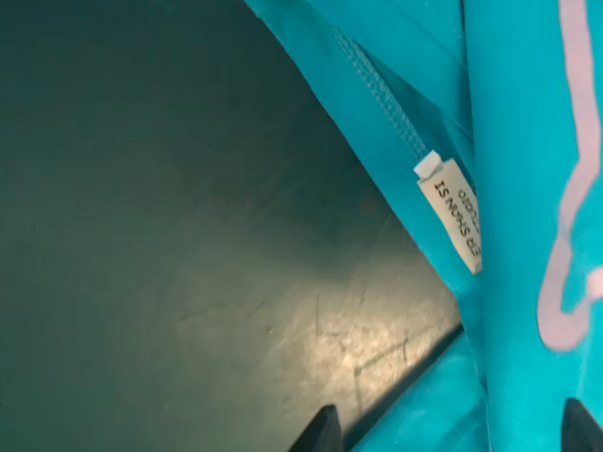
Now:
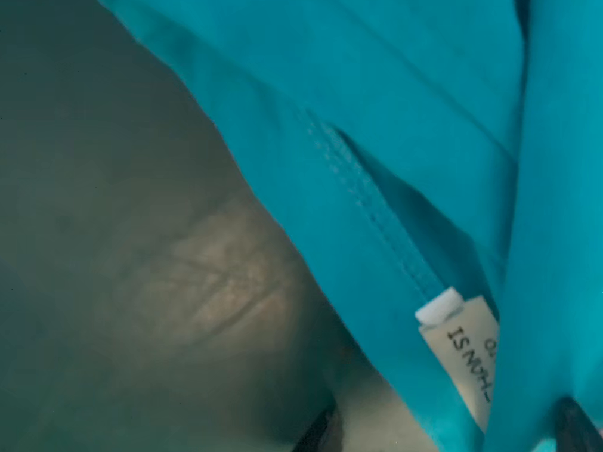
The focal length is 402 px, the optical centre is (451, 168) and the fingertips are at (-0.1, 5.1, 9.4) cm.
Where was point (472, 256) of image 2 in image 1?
[444, 129]
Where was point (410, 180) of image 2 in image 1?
[404, 73]
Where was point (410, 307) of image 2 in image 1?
[410, 167]
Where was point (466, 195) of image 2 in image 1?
[436, 85]
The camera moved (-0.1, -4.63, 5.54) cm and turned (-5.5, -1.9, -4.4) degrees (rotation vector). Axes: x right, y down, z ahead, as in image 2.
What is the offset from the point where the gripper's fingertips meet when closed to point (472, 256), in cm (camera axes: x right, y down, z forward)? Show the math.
Match in image 1: (444, 129)
Lens distortion: small
With the camera's turn undone = (444, 129) rotated by (5.5, 1.9, 4.4) degrees = (462, 90)
Parallax in y = 90 - 256 = -166 px
Pixels from centre = 90 - 168 = -78 px
Depth = (focal length * move down - pixels from centre * move ahead) / parallax = (402 * (-4.63) - (-78) * 5.54) / (-166) = (-1861.26 - (-432.12)) / (-166) = -1429.14 / (-166) = 8.6 cm
Right of the camera: about 0.5 cm
Down from the camera: about 1.7 cm
Offset = (right, down, depth) - fingertips = (0.5, 1.7, 8.6) - (-0.1, 5.1, 9.4) = (0.6, -3.4, -0.8) cm
Between the fingers? no
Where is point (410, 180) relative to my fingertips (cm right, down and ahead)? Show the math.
Match in image 1: (404, 73)
Lens distortion: small, but non-square pixels can throw off triangulation
Depth: about 7.7 cm
Right of the camera = (x - centre x) * depth / focal length = (410 - 451) * 7.7 / 402 = -0.8 cm
Down from the camera = (y - centre y) * depth / focal length = (180 - 168) * 7.7 / 402 = 0.2 cm
Offset = (right, down, depth) - fingertips = (-0.8, 0.2, 7.7) - (-0.1, 5.1, 9.4) = (-0.7, -4.9, -1.7) cm
Between the fingers? no
